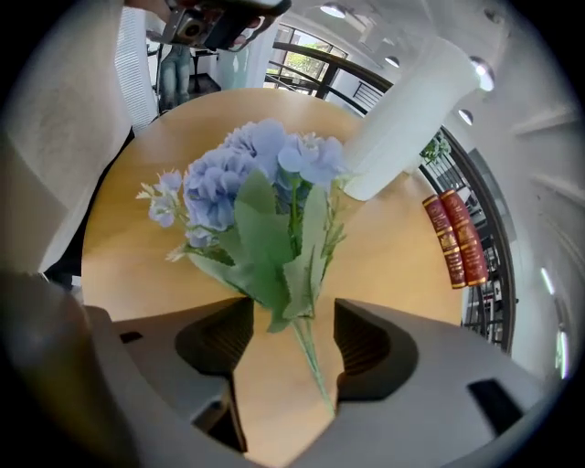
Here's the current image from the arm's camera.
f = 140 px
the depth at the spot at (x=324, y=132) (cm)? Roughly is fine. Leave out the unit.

27

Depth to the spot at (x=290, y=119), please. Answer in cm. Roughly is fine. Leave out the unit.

25

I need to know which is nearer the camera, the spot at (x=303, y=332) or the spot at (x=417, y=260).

spot at (x=303, y=332)

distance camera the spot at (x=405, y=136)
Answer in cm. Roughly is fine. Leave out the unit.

10

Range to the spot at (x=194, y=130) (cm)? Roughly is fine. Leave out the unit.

17

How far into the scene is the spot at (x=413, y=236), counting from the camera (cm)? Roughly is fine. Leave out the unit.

22

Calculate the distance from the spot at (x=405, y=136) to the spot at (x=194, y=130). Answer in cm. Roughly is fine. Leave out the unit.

31

